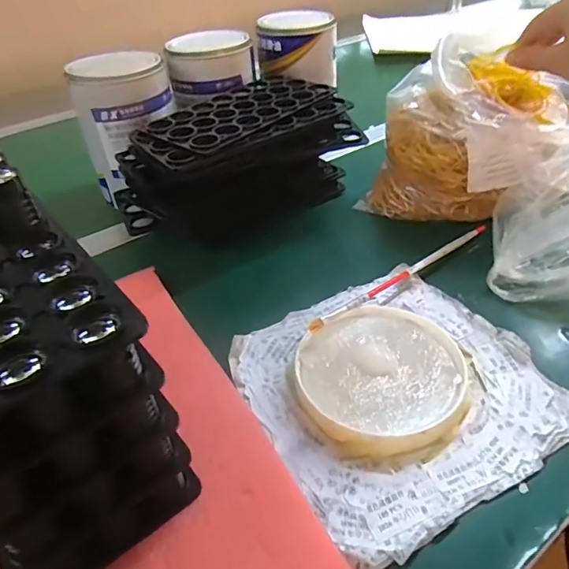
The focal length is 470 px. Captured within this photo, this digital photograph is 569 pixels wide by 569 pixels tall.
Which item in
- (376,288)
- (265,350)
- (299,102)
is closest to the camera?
(265,350)

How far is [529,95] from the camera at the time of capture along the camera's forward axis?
45.0 centimetres

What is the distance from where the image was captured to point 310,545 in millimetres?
257

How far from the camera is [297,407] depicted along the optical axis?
334 mm

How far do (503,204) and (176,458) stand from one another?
1.213 ft

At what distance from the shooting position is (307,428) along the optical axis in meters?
0.322

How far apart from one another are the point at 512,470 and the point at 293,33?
540 mm

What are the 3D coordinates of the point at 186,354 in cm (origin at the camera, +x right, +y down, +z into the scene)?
(-7.3, 5.2, 35.4)

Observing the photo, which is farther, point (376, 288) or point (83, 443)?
point (376, 288)

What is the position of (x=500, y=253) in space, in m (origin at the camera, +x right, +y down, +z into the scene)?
(0.200, -0.029, 0.441)

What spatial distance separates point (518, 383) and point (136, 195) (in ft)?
1.243

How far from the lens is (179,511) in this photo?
276mm

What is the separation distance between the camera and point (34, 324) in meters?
0.205

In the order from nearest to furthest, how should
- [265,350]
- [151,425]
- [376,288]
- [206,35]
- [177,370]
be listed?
1. [151,425]
2. [177,370]
3. [265,350]
4. [376,288]
5. [206,35]

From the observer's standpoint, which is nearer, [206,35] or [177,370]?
[177,370]

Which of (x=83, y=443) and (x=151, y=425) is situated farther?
(x=151, y=425)

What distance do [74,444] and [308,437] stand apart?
154mm

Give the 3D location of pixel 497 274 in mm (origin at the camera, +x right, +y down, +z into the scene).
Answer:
(191, -9, 424)

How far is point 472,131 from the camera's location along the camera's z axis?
421 mm

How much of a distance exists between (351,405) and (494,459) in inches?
3.69

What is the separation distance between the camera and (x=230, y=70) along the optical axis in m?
0.556

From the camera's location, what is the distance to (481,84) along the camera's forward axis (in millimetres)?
433

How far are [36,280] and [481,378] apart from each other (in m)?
0.298
